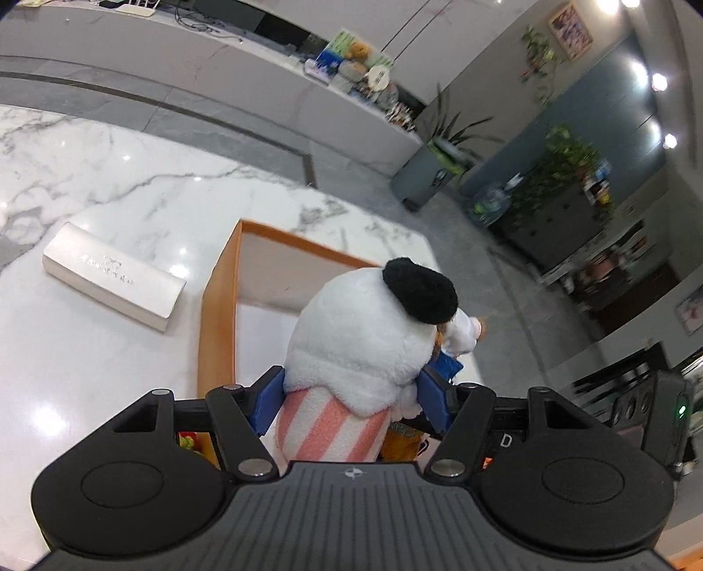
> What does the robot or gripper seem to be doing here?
Moving a plush toy at a box
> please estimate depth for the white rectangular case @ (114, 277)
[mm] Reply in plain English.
The depth is 244mm.
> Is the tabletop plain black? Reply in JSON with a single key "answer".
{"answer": "no"}
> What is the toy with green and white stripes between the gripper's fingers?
Its stripes are pink and white
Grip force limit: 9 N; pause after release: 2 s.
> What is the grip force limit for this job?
The grip force limit is 9 N.
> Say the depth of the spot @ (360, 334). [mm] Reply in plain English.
It's about 126mm away.
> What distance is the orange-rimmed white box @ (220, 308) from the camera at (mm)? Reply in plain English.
Its depth is about 254mm.
